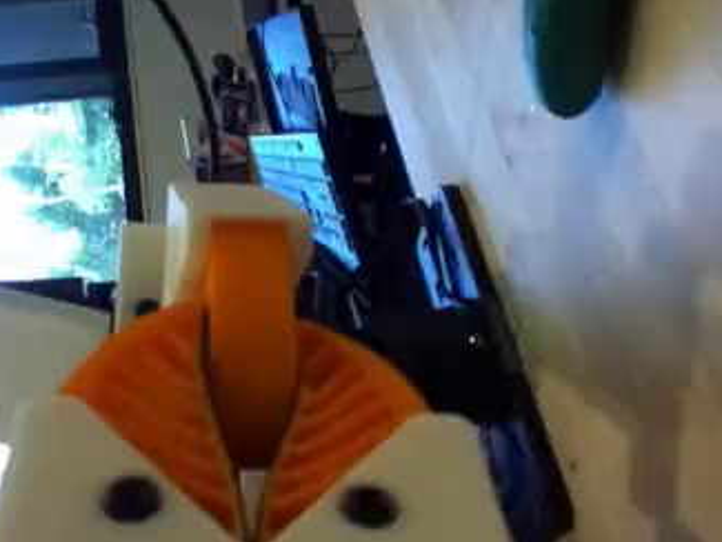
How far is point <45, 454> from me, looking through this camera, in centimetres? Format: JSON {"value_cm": 11.5}
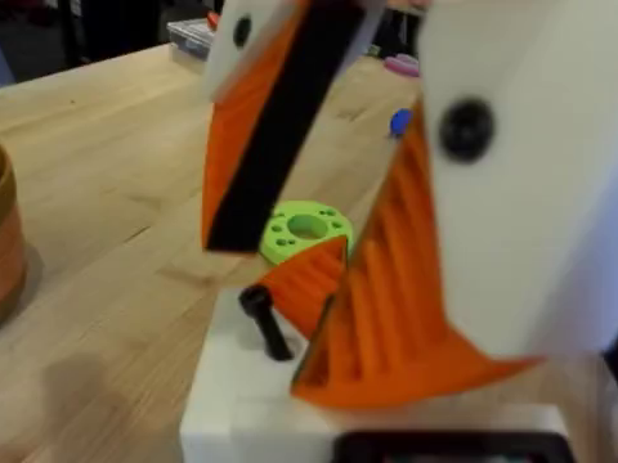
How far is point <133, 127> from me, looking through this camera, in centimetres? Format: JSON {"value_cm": 57.1}
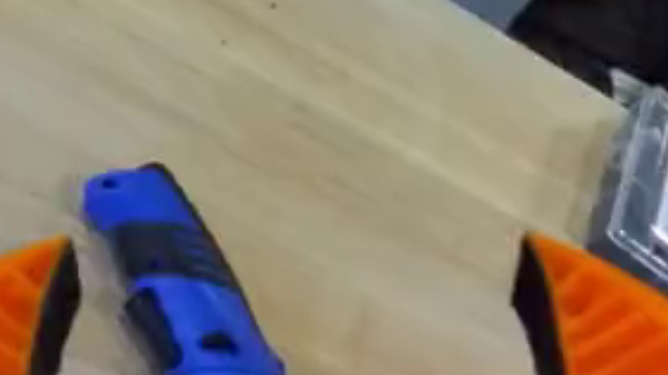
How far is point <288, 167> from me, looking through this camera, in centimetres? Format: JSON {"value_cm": 46.6}
